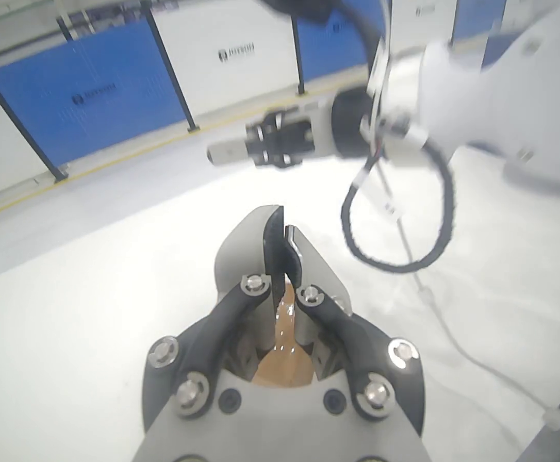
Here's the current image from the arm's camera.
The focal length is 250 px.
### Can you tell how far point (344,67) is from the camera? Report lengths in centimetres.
313 cm.

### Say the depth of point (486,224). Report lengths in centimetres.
34 cm.

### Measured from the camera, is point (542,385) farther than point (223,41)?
No.

